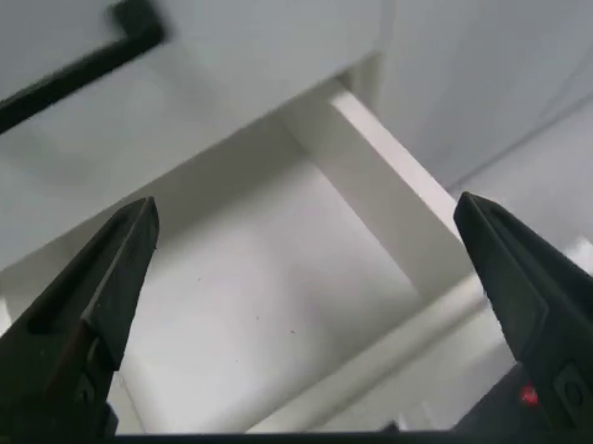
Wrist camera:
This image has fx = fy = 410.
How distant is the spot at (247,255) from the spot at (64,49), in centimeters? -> About 32 cm, straight-line.
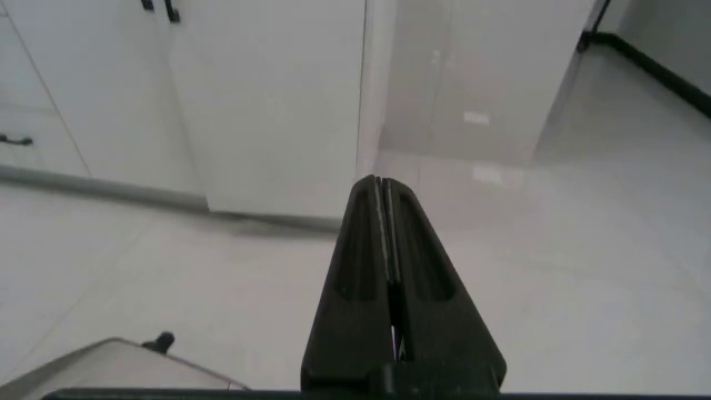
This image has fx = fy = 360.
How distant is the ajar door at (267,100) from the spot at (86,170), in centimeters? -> About 66 cm, straight-line.
